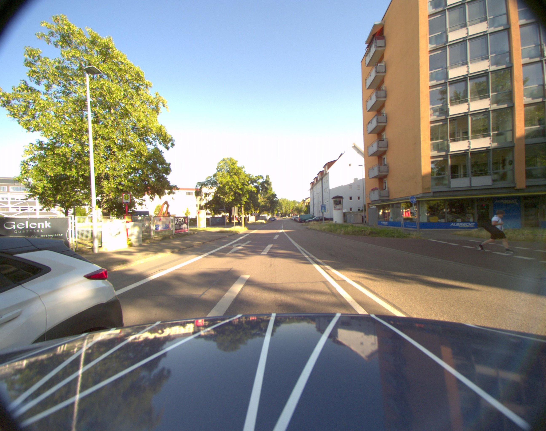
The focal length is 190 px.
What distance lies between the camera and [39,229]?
24.3ft

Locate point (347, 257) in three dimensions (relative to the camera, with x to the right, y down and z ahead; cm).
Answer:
(304, 163, 793)

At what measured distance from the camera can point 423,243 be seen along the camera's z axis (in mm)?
10820

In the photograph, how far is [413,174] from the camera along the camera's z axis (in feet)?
55.9

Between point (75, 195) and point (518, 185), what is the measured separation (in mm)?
30097

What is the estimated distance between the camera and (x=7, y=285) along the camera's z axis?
130 cm

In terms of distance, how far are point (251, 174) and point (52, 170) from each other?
1709 cm

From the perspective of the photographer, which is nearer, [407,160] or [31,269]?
[31,269]

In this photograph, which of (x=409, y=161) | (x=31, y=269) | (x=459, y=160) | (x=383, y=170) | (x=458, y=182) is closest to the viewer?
(x=31, y=269)

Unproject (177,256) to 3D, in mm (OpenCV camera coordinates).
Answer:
(-4683, 1883, 9271)

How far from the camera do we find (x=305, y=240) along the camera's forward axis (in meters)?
13.5

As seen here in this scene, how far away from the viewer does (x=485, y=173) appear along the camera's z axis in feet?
45.3

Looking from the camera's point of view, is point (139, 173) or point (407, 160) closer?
point (139, 173)

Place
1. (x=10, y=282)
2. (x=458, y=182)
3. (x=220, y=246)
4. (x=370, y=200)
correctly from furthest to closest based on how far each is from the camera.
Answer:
(x=370, y=200) > (x=458, y=182) > (x=220, y=246) > (x=10, y=282)

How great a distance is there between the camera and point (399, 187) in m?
19.4

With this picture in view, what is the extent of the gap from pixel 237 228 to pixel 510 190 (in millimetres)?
24570

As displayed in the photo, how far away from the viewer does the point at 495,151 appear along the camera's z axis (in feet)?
44.8

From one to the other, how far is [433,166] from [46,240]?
968 inches

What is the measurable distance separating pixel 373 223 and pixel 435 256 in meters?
18.7

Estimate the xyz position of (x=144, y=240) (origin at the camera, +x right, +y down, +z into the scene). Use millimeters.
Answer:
(-8592, 1485, 12752)

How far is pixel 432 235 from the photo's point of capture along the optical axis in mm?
13694

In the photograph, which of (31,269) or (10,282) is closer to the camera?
(10,282)

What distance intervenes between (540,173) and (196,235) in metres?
27.7
